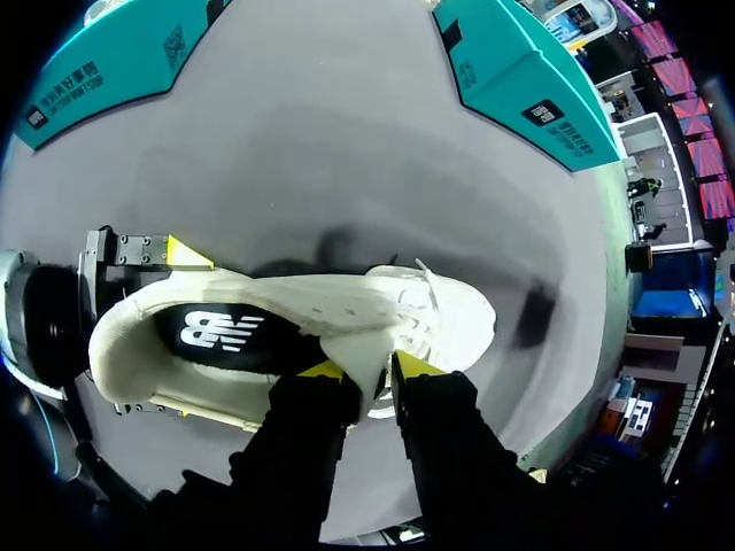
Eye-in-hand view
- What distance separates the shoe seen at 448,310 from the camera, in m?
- Approx. 0.168 meters.
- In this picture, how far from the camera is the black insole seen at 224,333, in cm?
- Approx. 13.3 centimeters.
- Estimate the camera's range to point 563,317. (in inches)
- Approx. 13.1 inches.
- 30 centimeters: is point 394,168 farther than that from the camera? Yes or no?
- No.
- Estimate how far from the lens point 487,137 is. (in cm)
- Approx. 27.8 centimeters.
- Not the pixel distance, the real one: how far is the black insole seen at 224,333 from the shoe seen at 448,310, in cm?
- Approx. 15.6 centimeters.
